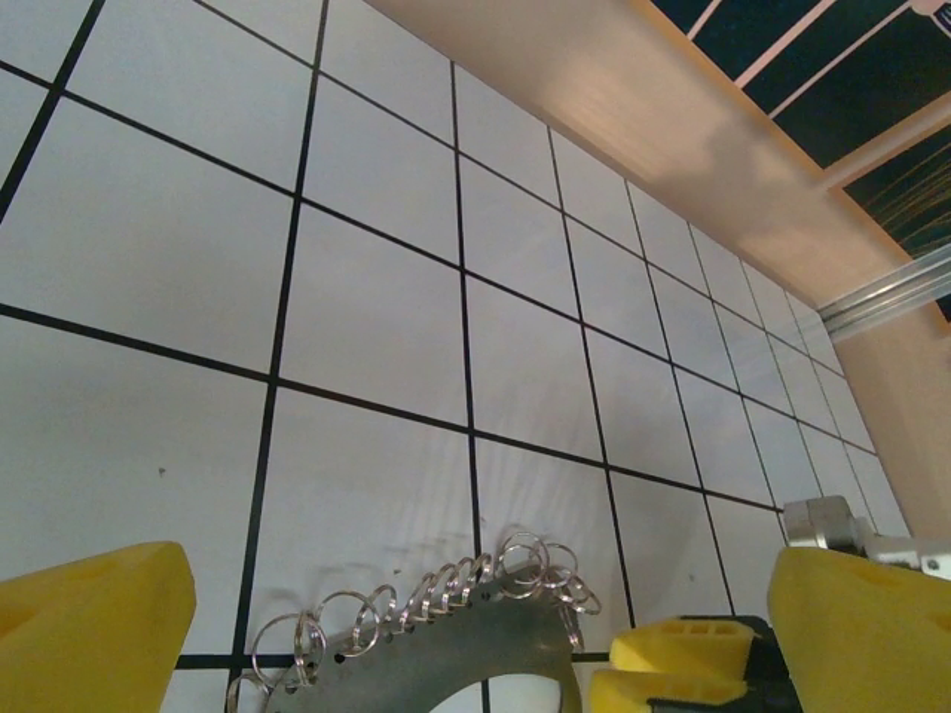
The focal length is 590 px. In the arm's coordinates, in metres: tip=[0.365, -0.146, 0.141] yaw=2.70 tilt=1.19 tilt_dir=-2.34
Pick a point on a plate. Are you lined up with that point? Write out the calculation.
Plate: pixel (446, 661)
Spot straight below the gripper: (208, 662)
Error right in the picture ≈ 0.089 m
Error up in the picture ≈ 0.008 m
Picture right, in the arm's axes = (cos(yaw), sin(yaw)) = (cos(2.70), sin(2.70)) = (-0.904, 0.427)
Picture up, in the arm's axes = (-sin(yaw), cos(yaw)) = (-0.427, -0.904)
Move = error right · picture right + error up · picture up = 0.089 · (-0.904, 0.427) + 0.008 · (-0.427, -0.904) = (-0.084, 0.031) m
New position = tip + move = (0.365, -0.146) + (-0.084, 0.031) = (0.281, -0.115) m
Length of the move = √((-0.084)² + 0.031²) = 0.090 m
Lined up (within 0.02 m)? 0.090 ≥ 0.02, so no
